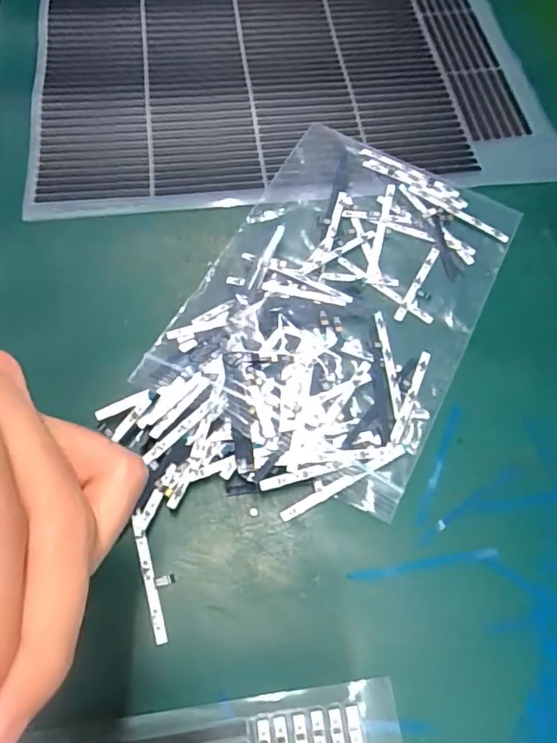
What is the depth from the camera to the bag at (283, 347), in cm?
26.5
